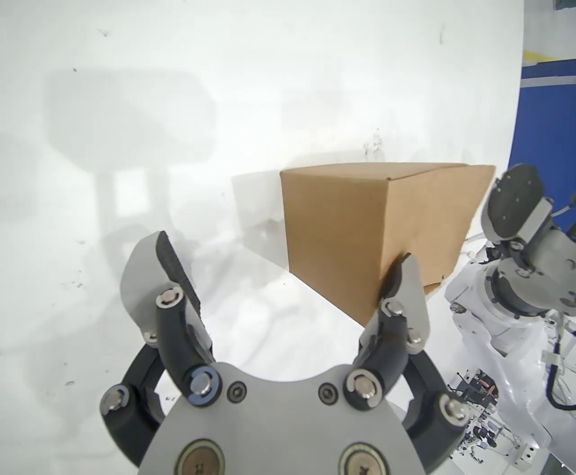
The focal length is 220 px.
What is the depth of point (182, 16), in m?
0.092
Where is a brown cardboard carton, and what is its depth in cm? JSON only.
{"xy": [351, 217], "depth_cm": 10.2}
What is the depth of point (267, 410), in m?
0.053
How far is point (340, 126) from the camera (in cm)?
15.8
